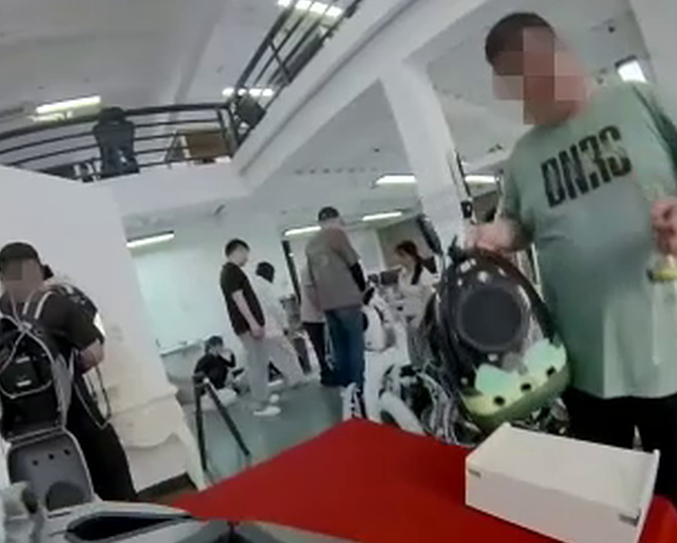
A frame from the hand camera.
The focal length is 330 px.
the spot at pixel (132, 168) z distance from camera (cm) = 360.5
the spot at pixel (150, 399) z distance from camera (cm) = 156.2
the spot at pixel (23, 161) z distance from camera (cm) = 282.8
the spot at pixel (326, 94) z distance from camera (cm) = 282.1
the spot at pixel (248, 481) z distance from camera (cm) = 58.9
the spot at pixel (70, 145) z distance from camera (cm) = 336.6
